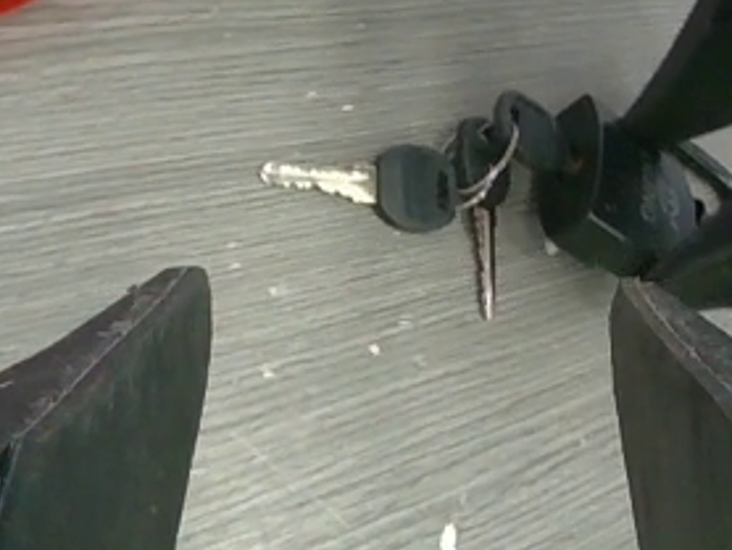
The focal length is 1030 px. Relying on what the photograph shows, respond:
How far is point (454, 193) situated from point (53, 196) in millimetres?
120

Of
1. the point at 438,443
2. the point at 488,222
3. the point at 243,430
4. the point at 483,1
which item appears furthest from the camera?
the point at 483,1

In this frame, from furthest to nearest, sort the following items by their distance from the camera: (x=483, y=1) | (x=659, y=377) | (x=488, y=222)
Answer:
1. (x=483, y=1)
2. (x=488, y=222)
3. (x=659, y=377)

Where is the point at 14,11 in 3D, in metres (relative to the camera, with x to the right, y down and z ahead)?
(-0.091, -0.068, 0.266)

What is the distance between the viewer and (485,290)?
0.323 metres

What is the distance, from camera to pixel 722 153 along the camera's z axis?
0.402 m

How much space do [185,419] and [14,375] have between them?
0.037 metres

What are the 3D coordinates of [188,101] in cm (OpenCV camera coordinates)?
(-4.9, -4.8, 28.6)

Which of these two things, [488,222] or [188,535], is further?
[488,222]

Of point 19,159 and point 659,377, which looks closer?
point 659,377

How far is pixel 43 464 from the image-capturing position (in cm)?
8.9

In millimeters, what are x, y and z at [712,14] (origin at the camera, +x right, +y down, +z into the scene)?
(104, -78, 298)

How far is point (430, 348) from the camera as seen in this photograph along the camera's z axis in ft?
1.008

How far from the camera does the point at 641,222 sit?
1.048 ft

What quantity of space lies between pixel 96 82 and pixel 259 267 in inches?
2.58

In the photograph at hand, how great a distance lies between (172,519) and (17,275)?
135 mm

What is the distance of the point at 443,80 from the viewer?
33.7 centimetres

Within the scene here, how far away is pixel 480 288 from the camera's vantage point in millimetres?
323

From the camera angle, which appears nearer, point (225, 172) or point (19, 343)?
point (19, 343)

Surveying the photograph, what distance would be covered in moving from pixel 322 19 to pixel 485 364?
0.118m

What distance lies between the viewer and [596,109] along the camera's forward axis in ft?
1.091

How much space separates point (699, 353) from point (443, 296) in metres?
0.206

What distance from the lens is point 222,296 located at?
277 millimetres
